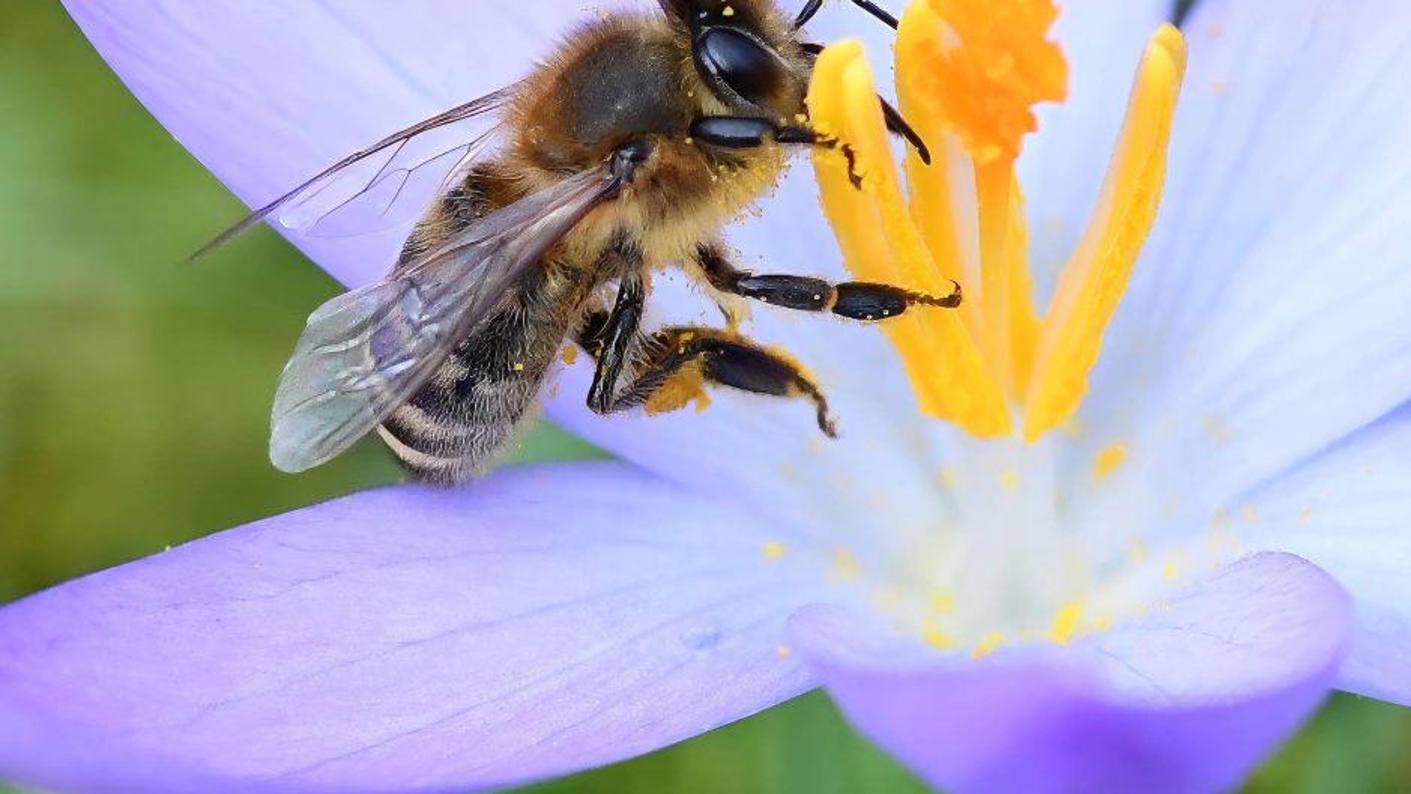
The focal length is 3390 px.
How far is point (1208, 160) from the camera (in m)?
0.075
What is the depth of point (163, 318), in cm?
8.7
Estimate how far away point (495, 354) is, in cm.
6.4
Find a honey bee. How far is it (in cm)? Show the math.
Position in the image: (583, 235)
Endpoints: (280, 468), (875, 8)
Span in pixels = √((875 − 280)² + (468 − 8)²) = 752 px
True span ≈ 1.4 cm
Depth = focal length × true span / span in pixels = 3390 × 1.4 / 752 = 6.3 cm
